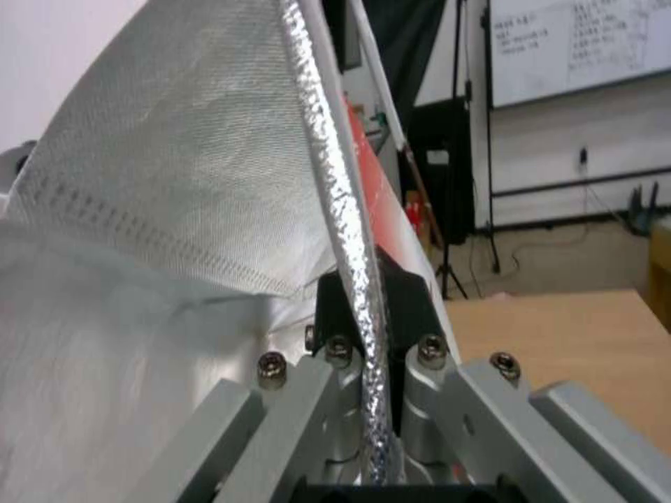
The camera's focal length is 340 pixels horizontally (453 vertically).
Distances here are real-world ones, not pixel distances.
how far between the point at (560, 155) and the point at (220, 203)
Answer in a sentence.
I get 281 centimeters.
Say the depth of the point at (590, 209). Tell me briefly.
242 centimeters or so.
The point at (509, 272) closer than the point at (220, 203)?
Nope.
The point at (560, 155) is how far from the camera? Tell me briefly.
239 centimeters from the camera.
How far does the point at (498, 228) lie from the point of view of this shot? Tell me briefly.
Roughly 264 centimeters from the viewpoint.
